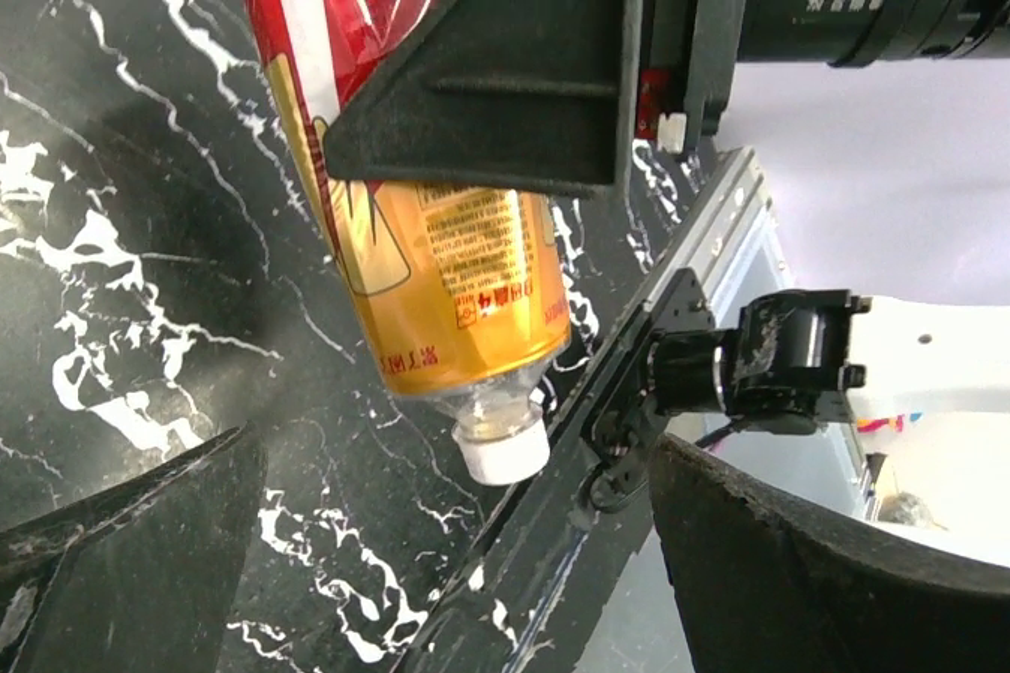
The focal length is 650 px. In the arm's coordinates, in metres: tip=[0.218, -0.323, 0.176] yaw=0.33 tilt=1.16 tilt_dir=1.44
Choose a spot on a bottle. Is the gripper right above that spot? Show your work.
Bottle: at (444, 251)
Going straight down, the gripper lands at: (182, 438)
Offset right in the image ≈ 0.014 m
Offset up in the image ≈ 0.052 m
Image right, in the arm's axes = (cos(yaw), sin(yaw)) = (cos(0.33), sin(0.33)) = (0.946, 0.324)
Image up, in the arm's axes = (-sin(yaw), cos(yaw)) = (-0.324, 0.946)
Move = offset right × image right + offset up × image up = 0.014 × (0.946, 0.324) + 0.052 × (-0.324, 0.946) = (-0.004, 0.054) m
Target = tip + move = (0.218, -0.323) + (-0.004, 0.054) = (0.214, -0.269) m
Distance to move = √((-0.004)² + 0.054²) = 0.054 m
Lined up (within 0.02 m)? 0.054 ≥ 0.02, so no
